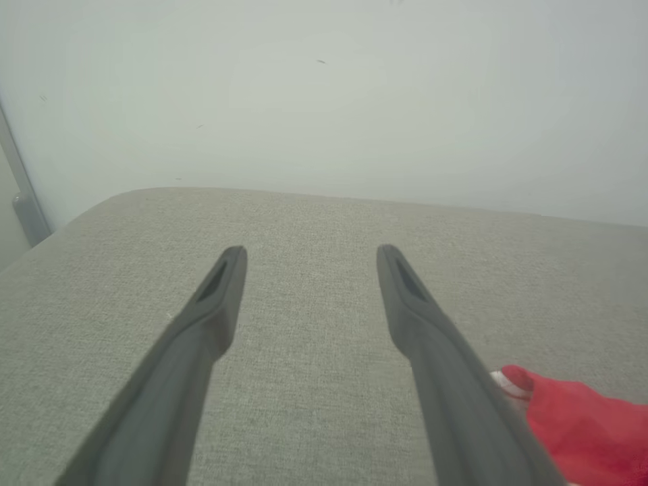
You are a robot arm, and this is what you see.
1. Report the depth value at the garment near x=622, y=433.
17.7cm
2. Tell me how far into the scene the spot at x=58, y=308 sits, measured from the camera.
26.6cm
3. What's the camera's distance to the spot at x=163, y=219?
39.0cm
